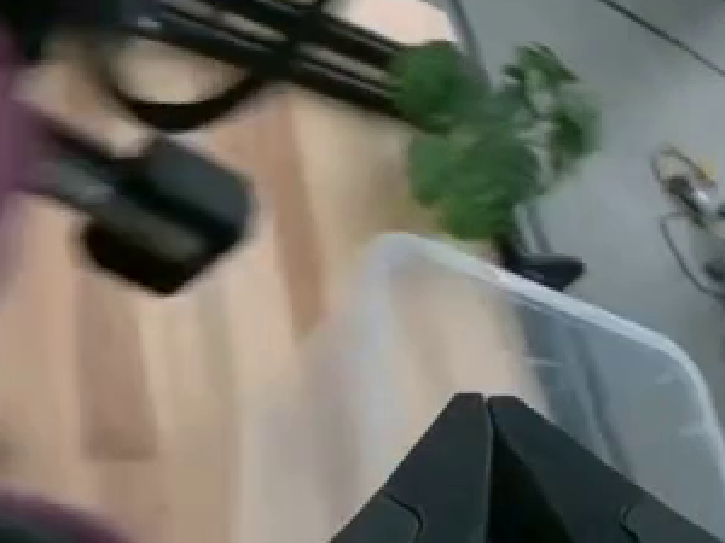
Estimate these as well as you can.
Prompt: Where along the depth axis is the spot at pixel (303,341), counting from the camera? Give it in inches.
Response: approx. 19.1 in

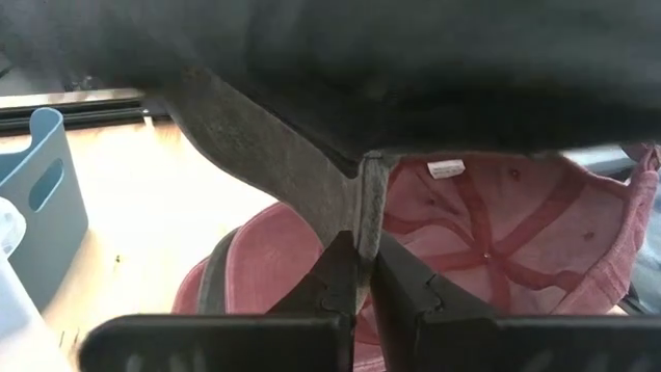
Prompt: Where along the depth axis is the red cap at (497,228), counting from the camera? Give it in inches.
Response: approx. 11.1 in

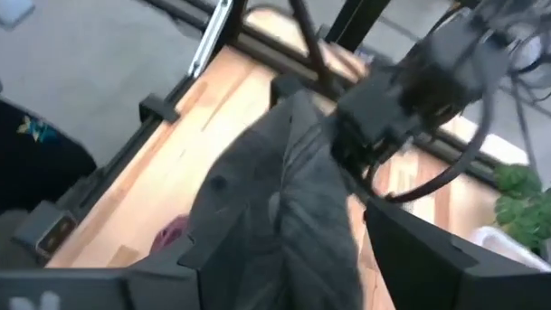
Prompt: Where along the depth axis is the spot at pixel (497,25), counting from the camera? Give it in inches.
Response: approx. 8.6 in

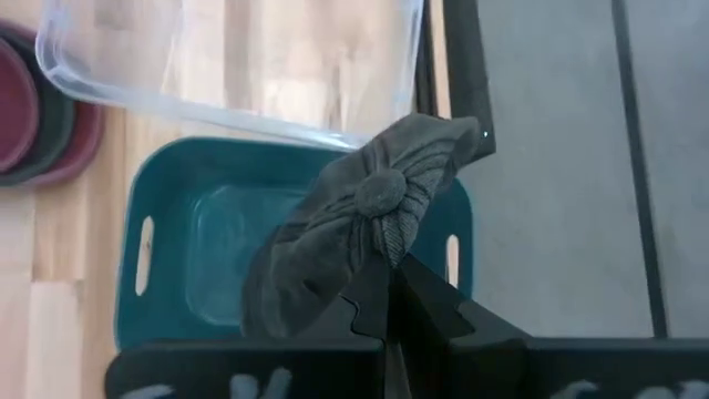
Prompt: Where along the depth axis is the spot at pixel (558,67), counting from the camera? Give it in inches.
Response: approx. 61.7 in

